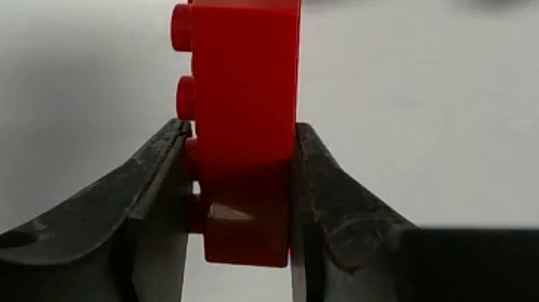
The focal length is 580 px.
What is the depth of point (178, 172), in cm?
11.6
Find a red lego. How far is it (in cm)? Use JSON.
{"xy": [237, 19], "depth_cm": 10.4}
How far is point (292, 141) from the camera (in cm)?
11.8
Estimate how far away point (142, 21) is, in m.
0.263
